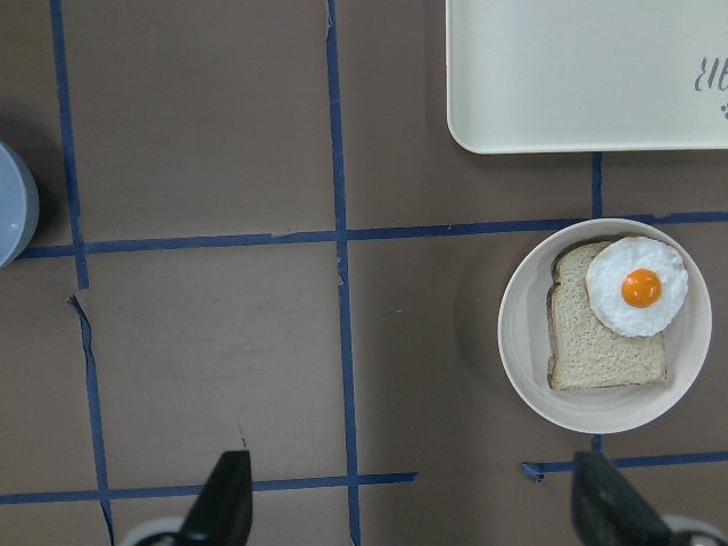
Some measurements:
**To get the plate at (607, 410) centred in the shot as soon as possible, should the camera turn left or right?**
right

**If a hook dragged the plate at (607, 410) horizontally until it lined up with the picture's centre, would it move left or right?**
left

